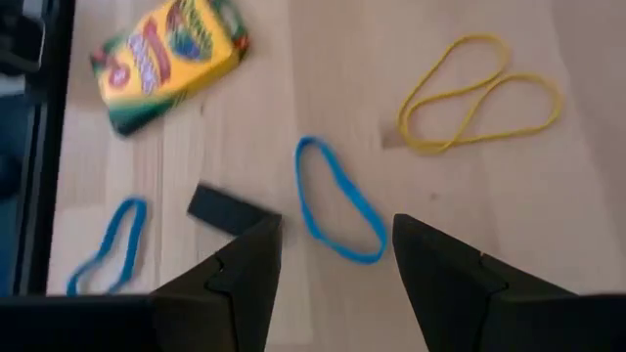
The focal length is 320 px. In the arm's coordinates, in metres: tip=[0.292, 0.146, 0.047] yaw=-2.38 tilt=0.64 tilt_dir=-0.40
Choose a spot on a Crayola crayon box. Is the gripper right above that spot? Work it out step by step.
Crayola crayon box: pixel (163, 59)
Going straight down, the gripper lands at: (364, 233)
Gap right in the image ≈ -0.128 m
Gap up in the image ≈ 0.114 m
Image right, in the arm's axes = (cos(yaw), sin(yaw)) = (cos(-2.38), sin(-2.38)) = (-0.724, -0.690)
Image up, in the arm's axes = (-sin(yaw), cos(yaw)) = (0.690, -0.724)
Move = gap right * image right + gap up * image up = -0.128 * (-0.724, -0.690) + 0.114 * (0.690, -0.724) = (0.171, 0.006) m
Goal = tip + move = (0.292, 0.146) + (0.171, 0.006) = (0.463, 0.152) m
Length of the move = sqrt(0.171^2 + 0.006^2) = 0.171 m
Lined up (within 0.02 m)? 0.171 >= 0.02, so no
